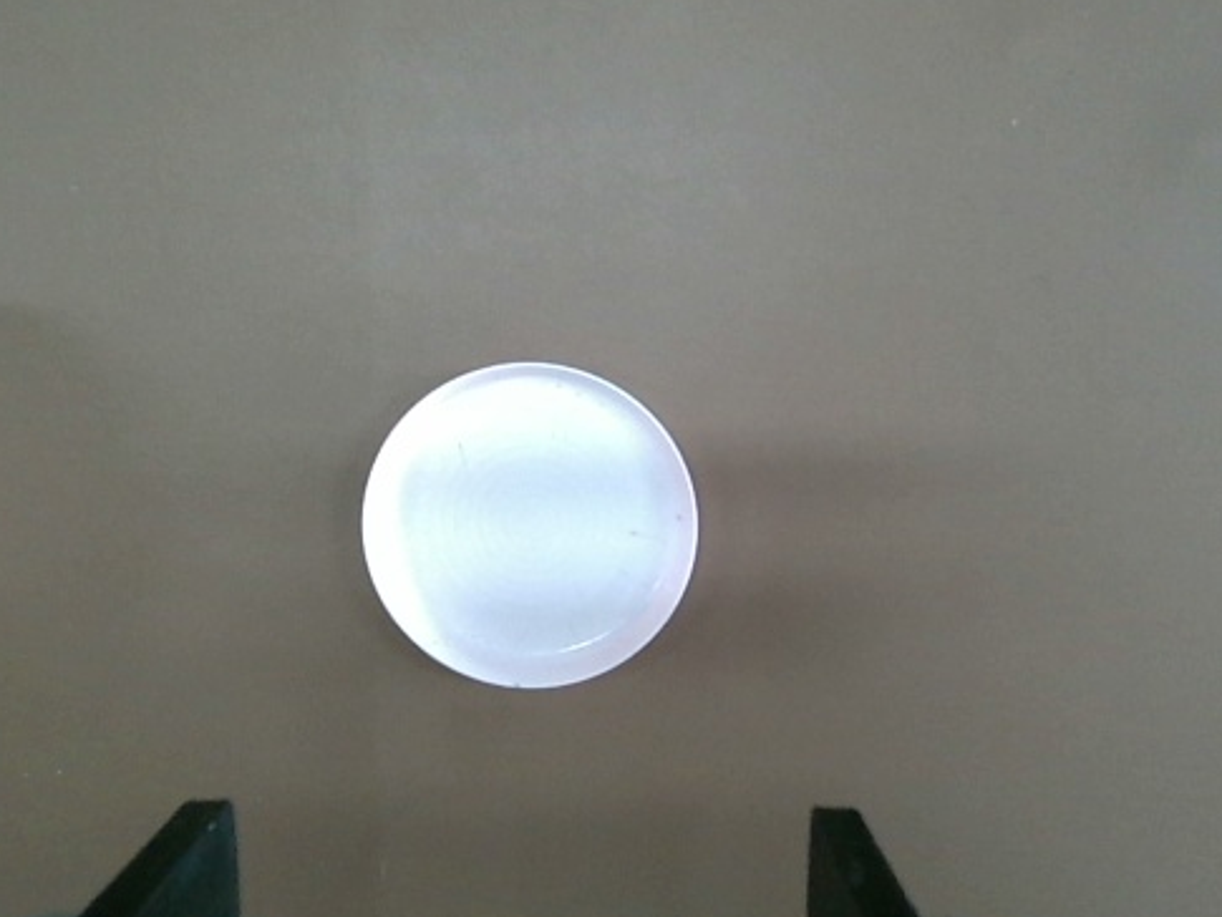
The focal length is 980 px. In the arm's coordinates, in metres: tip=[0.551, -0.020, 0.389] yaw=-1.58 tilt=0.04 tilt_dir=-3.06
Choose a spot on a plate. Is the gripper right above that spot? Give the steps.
Plate: at (527, 502)
Spot straight below the gripper: (569, 476)
Error right in the picture: about -0.024 m
Error up in the picture: about -0.014 m
Picture right, in the arm's axes = (cos(yaw), sin(yaw)) = (cos(-1.58), sin(-1.58)) = (-0.009, -1.000)
Picture up, in the arm's axes = (-sin(yaw), cos(yaw)) = (1.000, -0.009)
Move = error right * picture right + error up * picture up = -0.024 * (-0.009, -1.000) + (-0.014) * (1.000, -0.009) = (-0.014, 0.024) m
Goal = tip + move = (0.551, -0.020) + (-0.014, 0.024) = (0.537, 0.004) m
Distance to move = sqrt((-0.014)^2 + 0.024^2) = 0.028 m
Lined up (within 0.02 m)? 0.028 >= 0.02, so no
